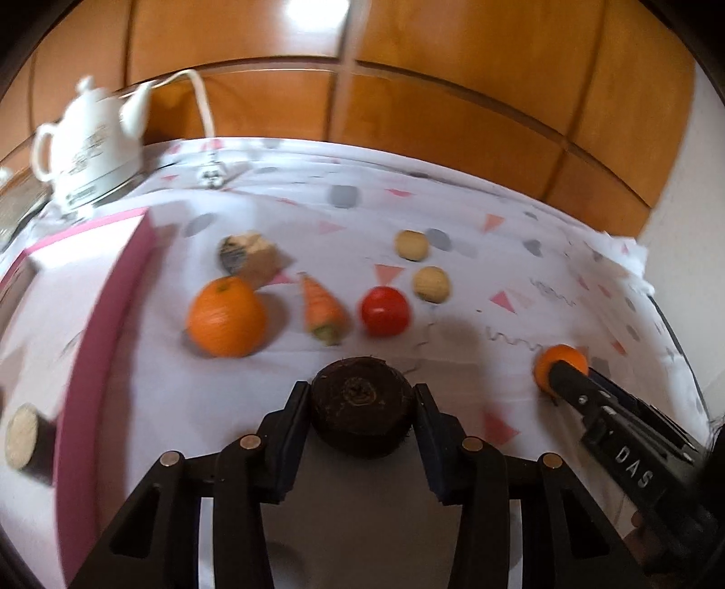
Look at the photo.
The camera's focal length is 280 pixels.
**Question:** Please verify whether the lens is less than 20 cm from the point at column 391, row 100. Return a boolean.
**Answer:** False

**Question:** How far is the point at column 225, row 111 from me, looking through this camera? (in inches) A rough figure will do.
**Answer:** 12 in.

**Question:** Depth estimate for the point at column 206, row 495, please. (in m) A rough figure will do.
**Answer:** 0.06 m.

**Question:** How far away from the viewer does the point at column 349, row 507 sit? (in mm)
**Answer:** 94 mm.

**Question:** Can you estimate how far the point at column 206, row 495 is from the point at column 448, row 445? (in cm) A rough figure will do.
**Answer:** 8 cm.

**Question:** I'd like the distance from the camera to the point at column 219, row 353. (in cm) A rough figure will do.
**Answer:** 12 cm.

